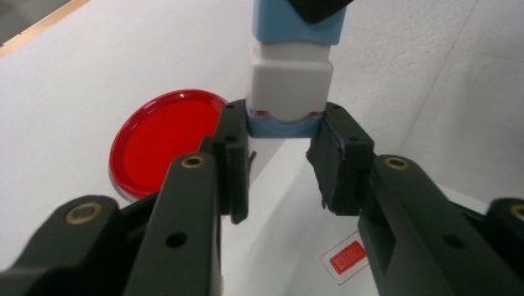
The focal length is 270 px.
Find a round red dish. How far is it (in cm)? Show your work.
Pixel: (162, 132)
Opposite edges: (115, 183), (205, 91)
Size in the image = sqrt((205 - 115)**2 + (183 - 91)**2) = 129 px
Actual size ~ 7.4 cm
Depth = focal length * actual size / size in the image = 270 * 7.4 / 129 = 15.5 cm
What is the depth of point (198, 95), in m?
0.169
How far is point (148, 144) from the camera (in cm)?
15.6
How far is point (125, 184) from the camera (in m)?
0.140
